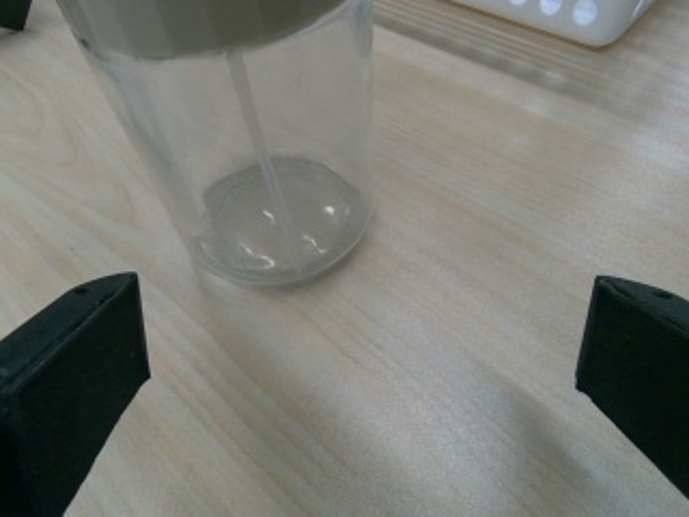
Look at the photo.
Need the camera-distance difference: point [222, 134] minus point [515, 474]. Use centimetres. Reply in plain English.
Looks like -2.1 cm.
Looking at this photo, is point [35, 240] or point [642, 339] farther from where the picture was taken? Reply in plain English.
Point [35, 240], I'd say.
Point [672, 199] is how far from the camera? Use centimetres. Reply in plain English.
The depth is 15.6 cm.
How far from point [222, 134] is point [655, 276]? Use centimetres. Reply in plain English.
It's about 12.8 cm.
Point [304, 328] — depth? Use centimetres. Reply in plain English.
I'd say 13.5 cm.
